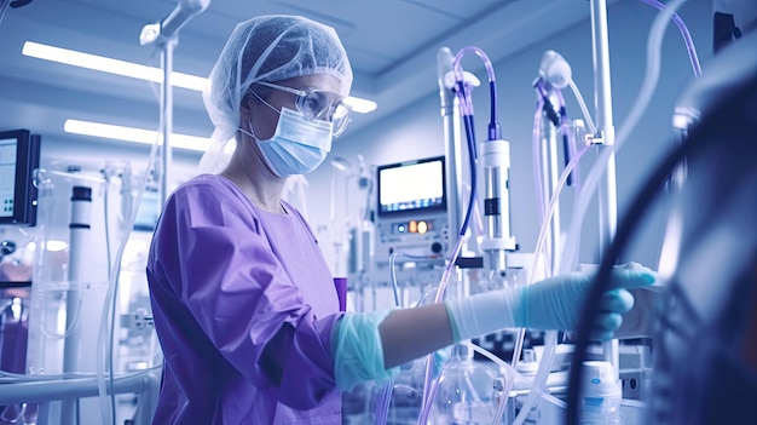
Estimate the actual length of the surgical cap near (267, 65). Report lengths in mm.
285 millimeters
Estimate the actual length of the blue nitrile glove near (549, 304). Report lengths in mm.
236 millimeters
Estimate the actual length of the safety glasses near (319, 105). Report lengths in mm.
152 millimeters
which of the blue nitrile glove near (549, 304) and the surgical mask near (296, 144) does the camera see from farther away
the surgical mask
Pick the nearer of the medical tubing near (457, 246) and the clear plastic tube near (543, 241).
the clear plastic tube
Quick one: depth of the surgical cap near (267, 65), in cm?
130.6 centimeters
